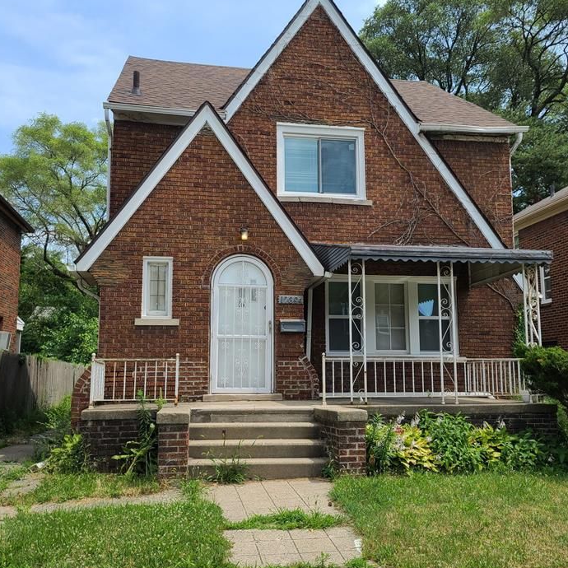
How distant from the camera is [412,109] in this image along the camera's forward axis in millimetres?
14116

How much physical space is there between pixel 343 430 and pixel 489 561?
3.21 meters

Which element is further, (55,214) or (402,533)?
(55,214)

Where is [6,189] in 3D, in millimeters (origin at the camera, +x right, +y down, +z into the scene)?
(-16072, -5451, 34331)

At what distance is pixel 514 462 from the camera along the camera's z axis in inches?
327

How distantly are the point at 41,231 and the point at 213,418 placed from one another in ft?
98.8

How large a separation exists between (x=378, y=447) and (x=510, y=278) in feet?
20.8

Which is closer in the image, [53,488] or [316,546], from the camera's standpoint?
[316,546]

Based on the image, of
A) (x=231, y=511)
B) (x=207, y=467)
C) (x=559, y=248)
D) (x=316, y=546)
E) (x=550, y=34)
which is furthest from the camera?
(x=550, y=34)

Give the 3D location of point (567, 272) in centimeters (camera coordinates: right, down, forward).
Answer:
(902, -35, 1893)

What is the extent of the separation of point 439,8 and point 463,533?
3478 cm

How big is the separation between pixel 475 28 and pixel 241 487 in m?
33.3

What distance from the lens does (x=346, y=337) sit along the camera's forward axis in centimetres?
1168

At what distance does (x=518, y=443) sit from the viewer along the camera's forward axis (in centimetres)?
864

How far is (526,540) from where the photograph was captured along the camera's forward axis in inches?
199

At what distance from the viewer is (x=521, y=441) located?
28.3 feet

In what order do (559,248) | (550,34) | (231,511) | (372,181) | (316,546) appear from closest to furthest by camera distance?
(316,546) → (231,511) → (372,181) → (559,248) → (550,34)

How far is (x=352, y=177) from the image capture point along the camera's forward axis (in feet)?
41.2

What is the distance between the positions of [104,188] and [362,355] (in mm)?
28597

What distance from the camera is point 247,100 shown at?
1221cm

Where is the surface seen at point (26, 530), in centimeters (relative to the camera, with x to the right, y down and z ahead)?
(-226, 217, 519)

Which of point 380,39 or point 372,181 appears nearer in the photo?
point 372,181

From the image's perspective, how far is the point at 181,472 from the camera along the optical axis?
7.34 m
